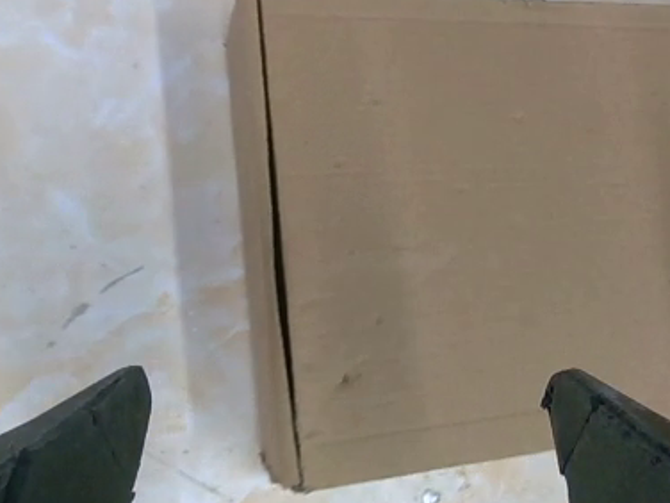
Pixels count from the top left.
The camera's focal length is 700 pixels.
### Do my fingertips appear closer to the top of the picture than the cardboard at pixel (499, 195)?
no

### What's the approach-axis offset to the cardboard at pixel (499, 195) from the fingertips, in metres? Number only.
0.123

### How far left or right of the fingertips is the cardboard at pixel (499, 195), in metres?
right 0.055

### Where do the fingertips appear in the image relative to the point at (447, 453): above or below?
above

